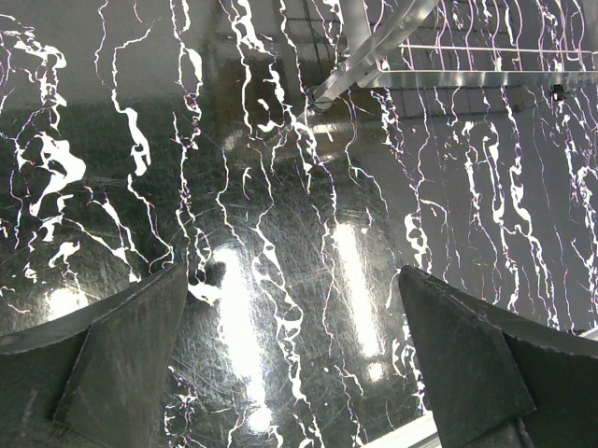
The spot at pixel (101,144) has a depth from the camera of 27 centimeters.
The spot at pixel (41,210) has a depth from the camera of 25 centimeters.
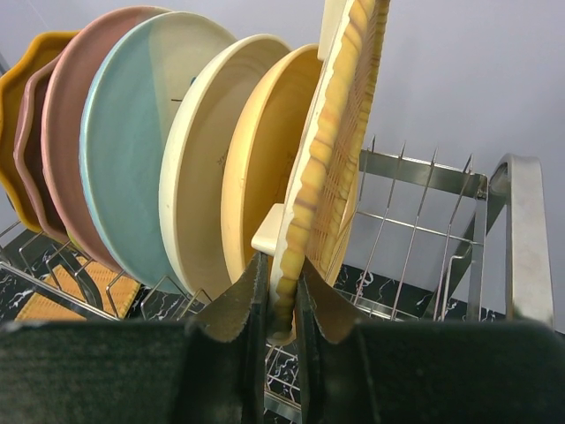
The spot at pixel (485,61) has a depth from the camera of 36 centimeters.
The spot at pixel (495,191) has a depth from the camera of 30 centimeters.
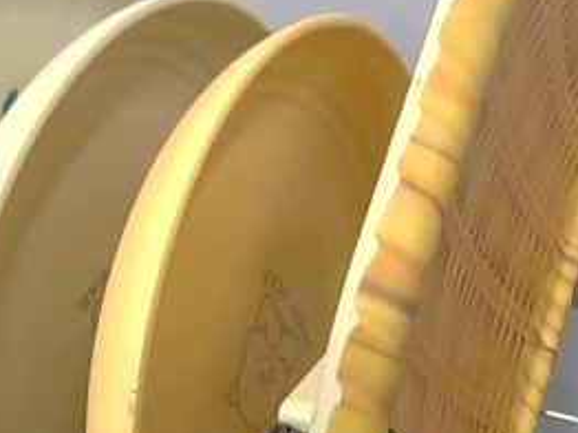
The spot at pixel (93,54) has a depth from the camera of 20 centimeters.
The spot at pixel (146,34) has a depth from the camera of 23 centimeters.
